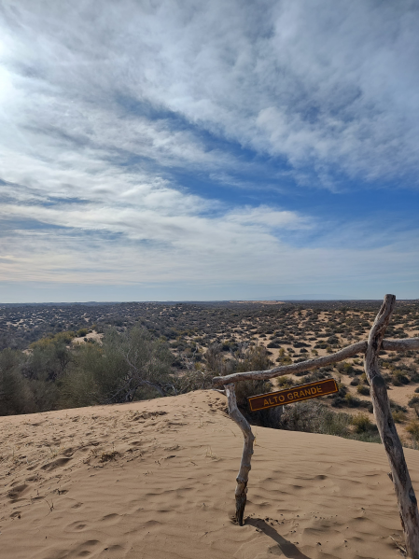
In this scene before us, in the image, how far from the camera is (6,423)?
943 centimetres

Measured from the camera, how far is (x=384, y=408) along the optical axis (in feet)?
10.3

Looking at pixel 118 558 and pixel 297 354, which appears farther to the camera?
pixel 297 354

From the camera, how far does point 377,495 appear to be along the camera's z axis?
4.56 m

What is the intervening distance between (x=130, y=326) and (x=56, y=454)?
30.4 metres

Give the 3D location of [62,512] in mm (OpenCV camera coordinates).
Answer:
(-1869, 2970, 4140)

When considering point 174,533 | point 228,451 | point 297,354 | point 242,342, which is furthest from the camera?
point 242,342

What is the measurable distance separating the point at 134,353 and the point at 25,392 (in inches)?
192

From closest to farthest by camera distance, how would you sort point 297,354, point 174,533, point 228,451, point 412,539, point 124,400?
point 412,539 < point 174,533 < point 228,451 < point 124,400 < point 297,354

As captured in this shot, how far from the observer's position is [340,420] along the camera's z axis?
11.2 m

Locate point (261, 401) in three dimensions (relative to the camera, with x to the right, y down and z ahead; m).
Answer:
(0.61, 1.43, 3.78)

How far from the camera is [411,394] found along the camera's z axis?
15.6 metres

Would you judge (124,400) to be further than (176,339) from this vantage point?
No

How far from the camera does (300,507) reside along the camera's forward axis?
415 cm

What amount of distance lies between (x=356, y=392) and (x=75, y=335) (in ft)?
80.2

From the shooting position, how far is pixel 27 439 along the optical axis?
293 inches

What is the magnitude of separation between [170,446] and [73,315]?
2148 inches

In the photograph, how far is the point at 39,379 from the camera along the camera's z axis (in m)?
17.0

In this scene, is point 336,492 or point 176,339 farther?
point 176,339

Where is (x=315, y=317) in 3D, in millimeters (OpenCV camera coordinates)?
(12967, 4780, 39686)

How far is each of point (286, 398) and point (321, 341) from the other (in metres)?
24.7

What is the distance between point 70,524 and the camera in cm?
388

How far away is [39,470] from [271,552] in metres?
4.18
